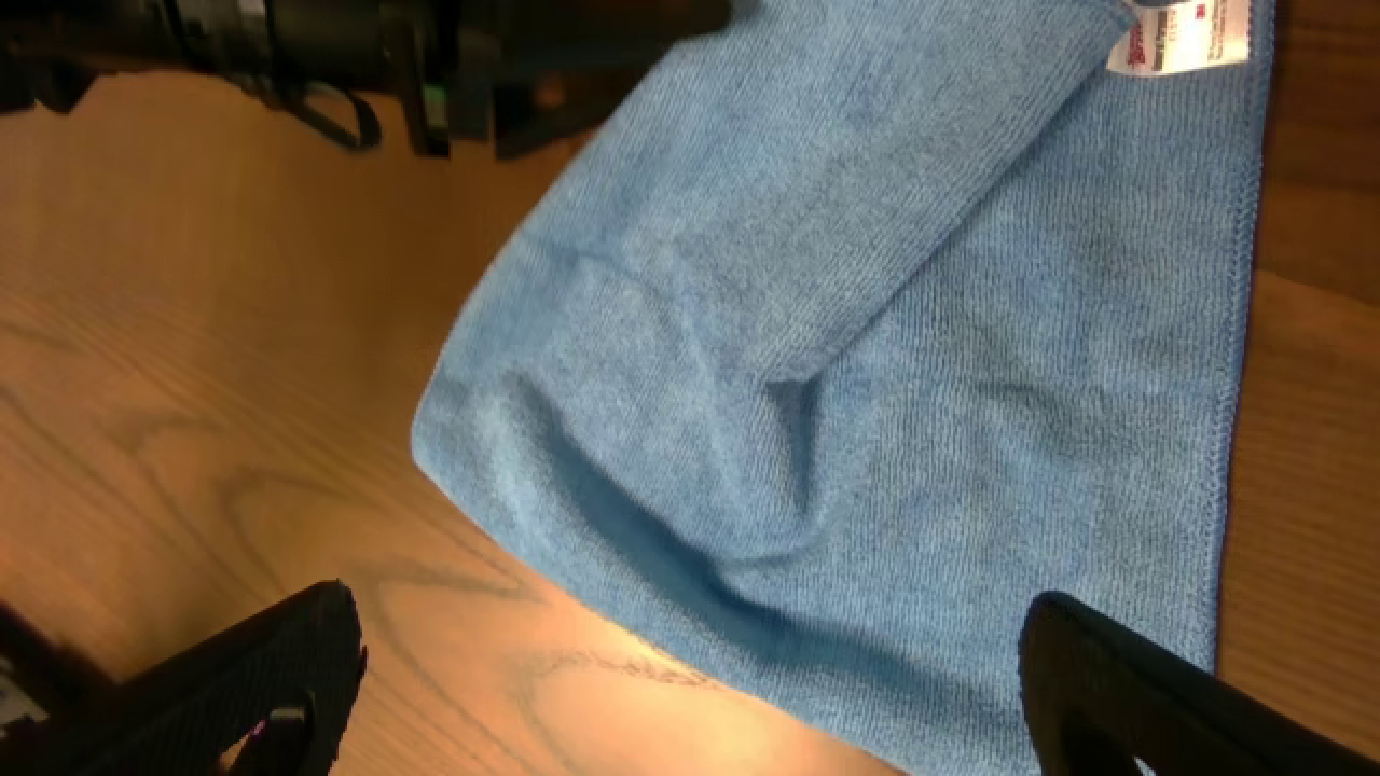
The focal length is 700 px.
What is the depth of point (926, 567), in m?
0.238
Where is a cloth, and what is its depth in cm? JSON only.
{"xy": [826, 412], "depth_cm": 24.9}
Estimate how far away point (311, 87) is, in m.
0.214
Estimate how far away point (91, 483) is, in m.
0.432
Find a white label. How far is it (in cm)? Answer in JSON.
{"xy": [1191, 35], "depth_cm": 20.2}
